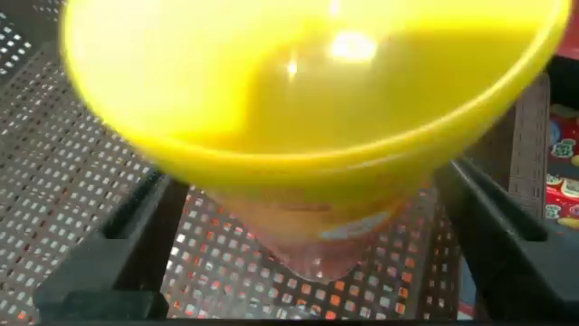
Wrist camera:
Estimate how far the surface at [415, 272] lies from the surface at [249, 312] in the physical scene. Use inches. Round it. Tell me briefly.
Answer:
distance from the surface at [249, 312] to the surface at [415, 272] is roughly 5 inches
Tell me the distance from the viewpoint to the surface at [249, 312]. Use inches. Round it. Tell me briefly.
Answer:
Along the camera's viewing axis, the surface at [249, 312] is 8 inches out.
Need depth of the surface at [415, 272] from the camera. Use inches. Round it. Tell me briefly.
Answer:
From the lens, the surface at [415, 272] is about 8 inches away.
